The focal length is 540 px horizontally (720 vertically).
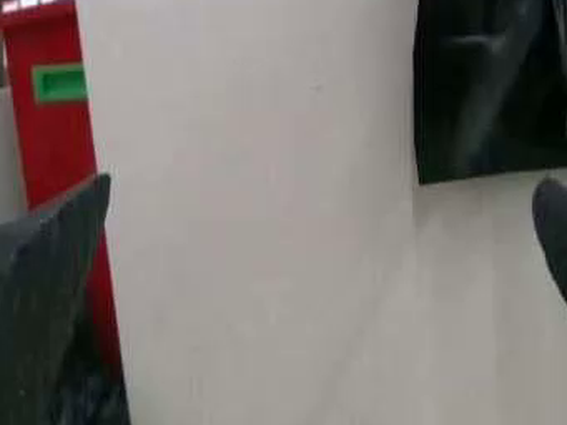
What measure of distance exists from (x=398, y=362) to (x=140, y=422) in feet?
1.141

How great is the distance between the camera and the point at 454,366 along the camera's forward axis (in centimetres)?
70.4

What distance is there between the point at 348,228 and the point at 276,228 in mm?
87

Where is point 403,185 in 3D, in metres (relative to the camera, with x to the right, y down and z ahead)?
(0.142, -0.025, 0.647)

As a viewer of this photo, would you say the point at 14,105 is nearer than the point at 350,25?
No

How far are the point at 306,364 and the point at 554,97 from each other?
1.236 ft

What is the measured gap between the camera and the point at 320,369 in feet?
2.316

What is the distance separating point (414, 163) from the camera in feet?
2.105

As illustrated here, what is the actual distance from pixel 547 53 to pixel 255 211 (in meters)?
0.349

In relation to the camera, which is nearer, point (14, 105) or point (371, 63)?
point (371, 63)

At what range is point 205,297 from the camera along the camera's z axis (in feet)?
2.240

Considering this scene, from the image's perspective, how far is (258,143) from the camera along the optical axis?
2.088 ft

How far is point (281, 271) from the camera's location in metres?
0.674

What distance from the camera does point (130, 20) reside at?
60.5 centimetres

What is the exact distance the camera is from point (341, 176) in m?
0.645

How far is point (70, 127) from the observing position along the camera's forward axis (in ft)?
2.503

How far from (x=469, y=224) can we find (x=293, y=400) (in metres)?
0.282

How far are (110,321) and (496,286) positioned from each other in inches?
20.63

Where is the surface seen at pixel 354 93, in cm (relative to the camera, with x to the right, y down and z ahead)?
(8.2, -10.3, 62.3)

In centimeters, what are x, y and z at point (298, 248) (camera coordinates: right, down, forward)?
(1.8, 3.3, 66.7)
